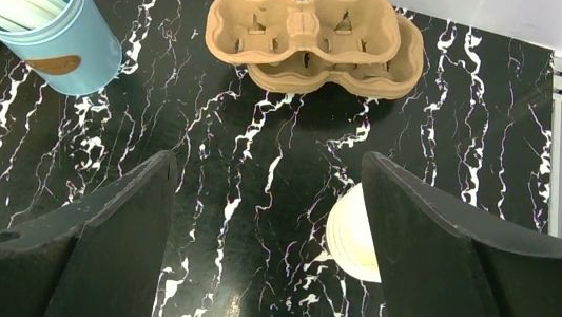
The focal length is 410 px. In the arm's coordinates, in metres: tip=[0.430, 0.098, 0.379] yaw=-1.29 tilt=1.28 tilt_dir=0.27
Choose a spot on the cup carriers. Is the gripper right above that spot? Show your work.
Cup carriers: pixel (307, 39)
Going straight down, the gripper lands at: (257, 246)
Offset right in the image ≈ 0.051 m
Offset up in the image ≈ 0.205 m
Image right, in the arm's axes = (cos(yaw), sin(yaw)) = (cos(-1.29), sin(-1.29)) = (0.277, -0.961)
Image up, in the arm's axes = (-sin(yaw), cos(yaw)) = (0.961, 0.277)
Move = offset right × image right + offset up × image up = 0.051 × (0.277, -0.961) + 0.205 × (0.961, 0.277) = (0.211, 0.008) m
Target = tip + move = (0.430, 0.098) + (0.211, 0.008) = (0.641, 0.106) m
Distance to move = √(0.211² + 0.008²) = 0.211 m
Lined up (within 0.02 m)? 0.211 ≥ 0.02, so no
